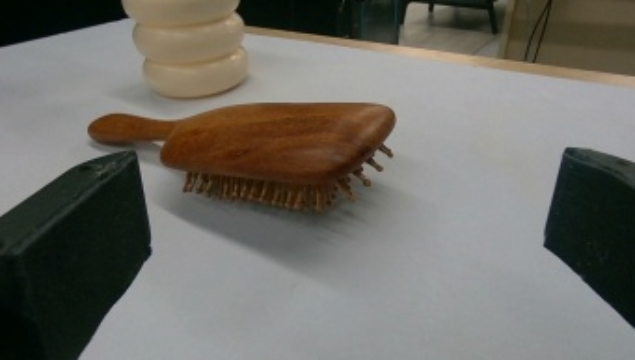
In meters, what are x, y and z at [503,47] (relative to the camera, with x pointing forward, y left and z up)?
(1.468, -0.684, 0.486)

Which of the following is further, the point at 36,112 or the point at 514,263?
the point at 36,112

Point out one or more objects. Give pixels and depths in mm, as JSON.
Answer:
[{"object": "cup", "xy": [185, 32], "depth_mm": 341}, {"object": "brush", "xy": [283, 146], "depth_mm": 191}]

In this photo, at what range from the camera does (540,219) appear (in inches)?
8.18

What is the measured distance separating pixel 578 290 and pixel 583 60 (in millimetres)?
1430

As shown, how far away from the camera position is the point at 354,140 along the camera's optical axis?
0.606 ft

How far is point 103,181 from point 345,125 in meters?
0.132

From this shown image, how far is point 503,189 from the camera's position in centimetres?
23.3

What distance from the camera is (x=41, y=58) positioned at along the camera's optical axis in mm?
518

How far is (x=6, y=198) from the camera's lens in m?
0.252

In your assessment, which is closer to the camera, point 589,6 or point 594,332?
point 594,332

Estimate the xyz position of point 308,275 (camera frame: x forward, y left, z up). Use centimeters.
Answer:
(18.6, 0.4, -4.3)

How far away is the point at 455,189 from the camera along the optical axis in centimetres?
23.6

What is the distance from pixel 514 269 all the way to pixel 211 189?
0.516 feet

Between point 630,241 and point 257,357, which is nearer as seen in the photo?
point 630,241

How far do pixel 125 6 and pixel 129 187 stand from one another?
0.327 m

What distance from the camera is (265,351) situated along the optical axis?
0.155 meters

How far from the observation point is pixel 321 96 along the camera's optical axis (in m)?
0.366
